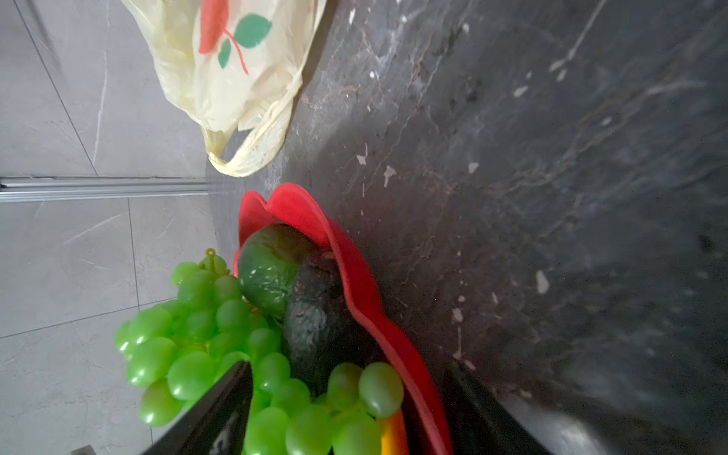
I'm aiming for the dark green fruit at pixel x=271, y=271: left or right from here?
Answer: left
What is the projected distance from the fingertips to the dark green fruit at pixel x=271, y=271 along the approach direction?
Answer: 6.1 cm
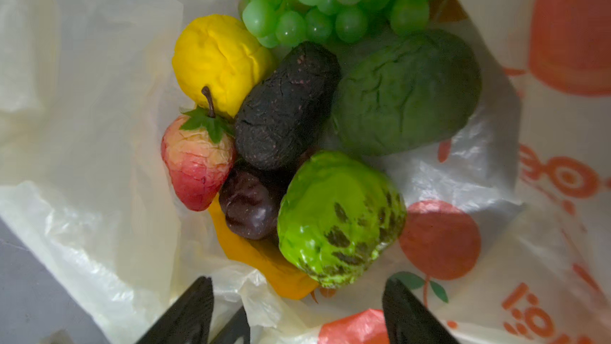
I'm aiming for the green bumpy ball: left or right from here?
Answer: right
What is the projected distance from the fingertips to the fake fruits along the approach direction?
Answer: 7.6 cm
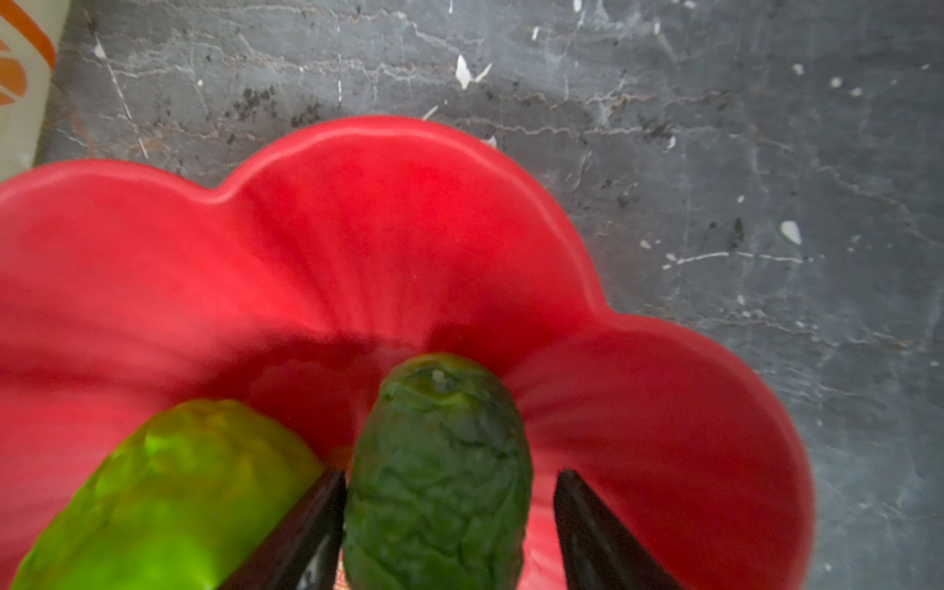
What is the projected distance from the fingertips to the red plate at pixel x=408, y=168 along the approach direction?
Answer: 1.6 cm
